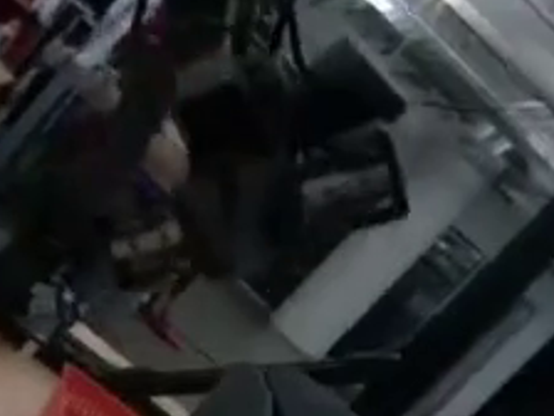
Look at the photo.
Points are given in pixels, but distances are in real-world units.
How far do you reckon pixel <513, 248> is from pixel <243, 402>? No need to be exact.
About 30 inches.

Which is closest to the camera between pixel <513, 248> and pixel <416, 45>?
Pixel <513, 248>.

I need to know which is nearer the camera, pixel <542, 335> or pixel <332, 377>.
Pixel <332, 377>.

